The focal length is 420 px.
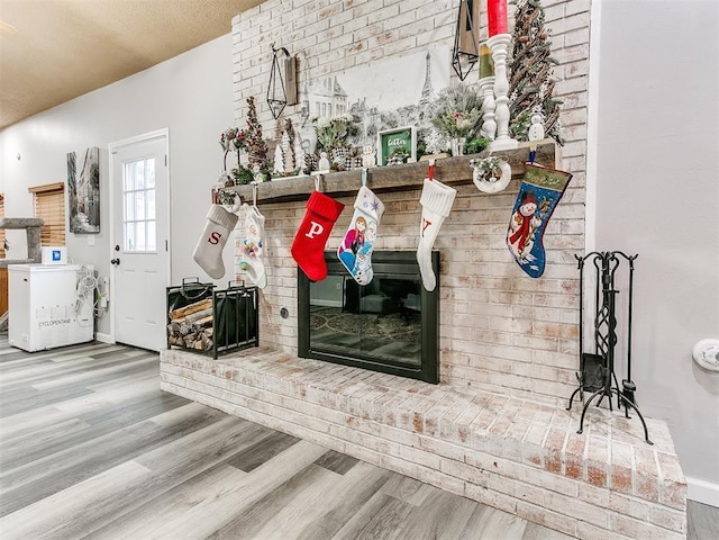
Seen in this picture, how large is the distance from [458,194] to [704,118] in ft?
3.28

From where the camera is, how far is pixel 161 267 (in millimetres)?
3934

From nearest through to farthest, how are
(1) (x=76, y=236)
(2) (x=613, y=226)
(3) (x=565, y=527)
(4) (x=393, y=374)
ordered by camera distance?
(3) (x=565, y=527)
(2) (x=613, y=226)
(4) (x=393, y=374)
(1) (x=76, y=236)

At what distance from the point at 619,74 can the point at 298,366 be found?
2.16 meters

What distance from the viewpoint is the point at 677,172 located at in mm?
1702

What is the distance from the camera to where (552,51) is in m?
1.89

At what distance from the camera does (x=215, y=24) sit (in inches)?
127

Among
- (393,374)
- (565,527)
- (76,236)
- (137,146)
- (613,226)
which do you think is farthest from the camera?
(76,236)

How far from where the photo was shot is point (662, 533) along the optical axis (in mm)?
1338

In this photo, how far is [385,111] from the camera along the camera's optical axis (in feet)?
7.72

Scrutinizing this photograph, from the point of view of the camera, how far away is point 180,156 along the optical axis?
3.74m

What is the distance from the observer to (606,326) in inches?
74.1

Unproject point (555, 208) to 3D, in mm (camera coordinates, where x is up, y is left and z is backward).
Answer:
(271, -867, -1863)

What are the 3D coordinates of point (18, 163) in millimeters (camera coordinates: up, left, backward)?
(1442, 4632, -5727)

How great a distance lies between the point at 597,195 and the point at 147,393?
2.96m

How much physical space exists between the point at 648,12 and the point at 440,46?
89cm

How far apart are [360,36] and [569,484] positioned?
2.44 meters

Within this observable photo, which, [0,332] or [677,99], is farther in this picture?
[0,332]

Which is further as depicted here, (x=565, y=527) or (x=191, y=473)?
(x=191, y=473)

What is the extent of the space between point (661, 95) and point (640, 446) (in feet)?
4.52

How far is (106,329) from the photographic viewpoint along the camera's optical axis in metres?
4.55

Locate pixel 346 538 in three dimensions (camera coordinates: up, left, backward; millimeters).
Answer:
(-928, 45, -1460)

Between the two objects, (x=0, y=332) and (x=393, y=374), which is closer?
(x=393, y=374)
